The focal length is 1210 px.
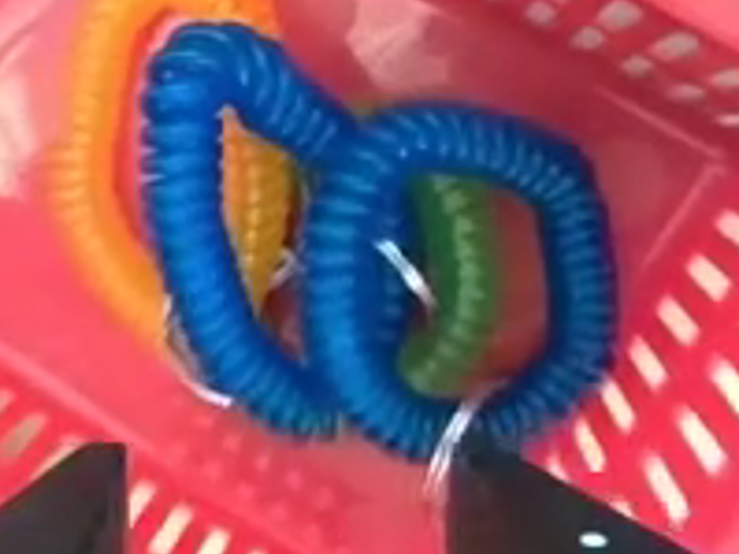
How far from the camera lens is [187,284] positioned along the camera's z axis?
15.6 cm

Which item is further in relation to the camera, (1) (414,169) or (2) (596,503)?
(1) (414,169)

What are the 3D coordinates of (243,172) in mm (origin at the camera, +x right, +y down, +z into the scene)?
(-17, -14, 162)

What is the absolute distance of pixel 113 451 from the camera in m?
0.100

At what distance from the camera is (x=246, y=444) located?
0.197 m

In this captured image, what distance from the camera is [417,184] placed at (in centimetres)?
17.2

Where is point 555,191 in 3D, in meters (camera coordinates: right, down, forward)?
(0.024, -0.012, 0.169)

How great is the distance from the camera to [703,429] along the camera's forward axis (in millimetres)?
149

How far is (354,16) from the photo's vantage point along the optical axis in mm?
181

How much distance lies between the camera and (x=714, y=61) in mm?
134

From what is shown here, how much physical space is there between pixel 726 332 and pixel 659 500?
23 millimetres

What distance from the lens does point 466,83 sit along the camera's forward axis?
181 mm

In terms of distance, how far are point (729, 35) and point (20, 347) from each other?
0.124 m

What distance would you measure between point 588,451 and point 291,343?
0.044 meters

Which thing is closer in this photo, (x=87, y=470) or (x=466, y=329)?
(x=87, y=470)

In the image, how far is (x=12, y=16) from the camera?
0.185 metres

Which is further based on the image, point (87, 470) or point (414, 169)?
point (414, 169)

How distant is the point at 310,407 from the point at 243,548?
0.036m

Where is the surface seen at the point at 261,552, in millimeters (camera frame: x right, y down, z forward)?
(-18, 44, 193)

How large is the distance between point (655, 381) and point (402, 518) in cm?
5.0

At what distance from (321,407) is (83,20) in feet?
0.231
